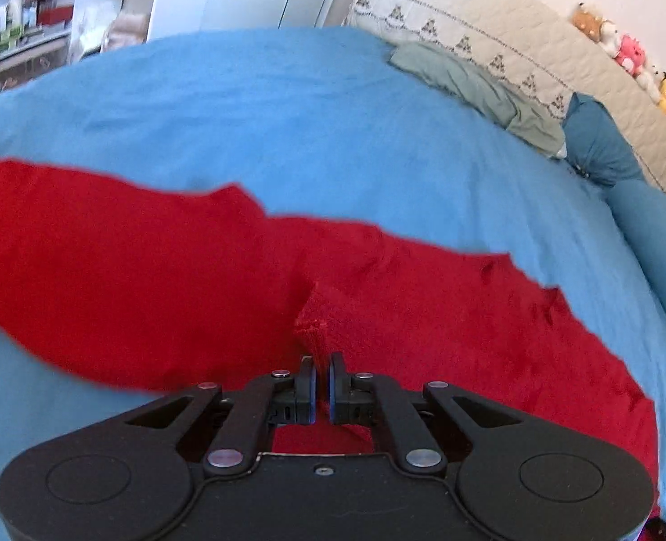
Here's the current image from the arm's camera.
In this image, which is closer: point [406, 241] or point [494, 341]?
Point [494, 341].
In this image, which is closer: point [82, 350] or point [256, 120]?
Point [82, 350].
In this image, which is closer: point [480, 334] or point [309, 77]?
Point [480, 334].
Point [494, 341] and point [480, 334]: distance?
Approx. 0.014m.
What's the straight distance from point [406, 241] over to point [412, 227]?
Approx. 0.027m.
